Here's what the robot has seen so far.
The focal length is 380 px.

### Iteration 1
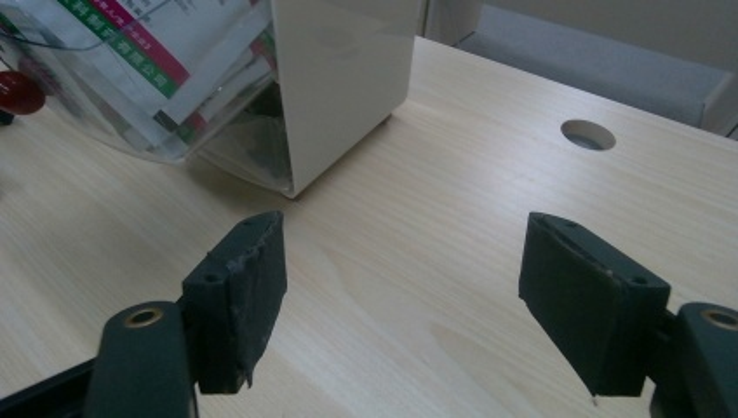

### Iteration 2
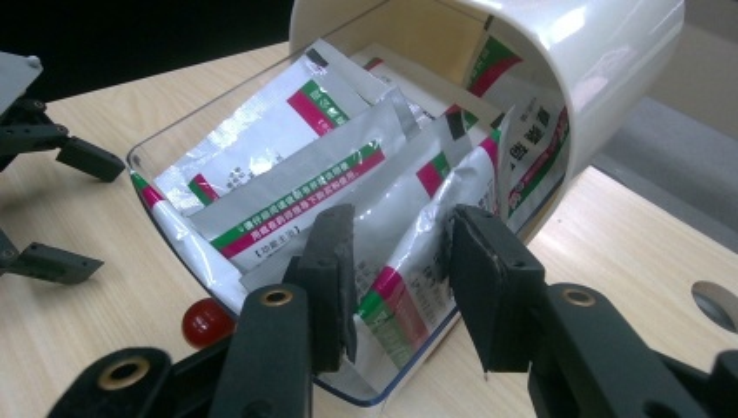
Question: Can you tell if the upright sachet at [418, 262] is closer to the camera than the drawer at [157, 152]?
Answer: yes

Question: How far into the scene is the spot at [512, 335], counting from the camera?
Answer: 7.2 centimeters

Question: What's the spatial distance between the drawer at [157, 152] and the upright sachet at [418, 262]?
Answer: 10.7 centimeters

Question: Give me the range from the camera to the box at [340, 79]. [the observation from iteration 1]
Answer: 24.0 centimeters

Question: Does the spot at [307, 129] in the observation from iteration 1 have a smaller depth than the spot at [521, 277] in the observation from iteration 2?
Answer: no

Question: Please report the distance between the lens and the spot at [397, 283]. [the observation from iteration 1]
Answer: 23.6 centimeters

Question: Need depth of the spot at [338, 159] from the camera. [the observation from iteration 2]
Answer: 11.4 centimeters

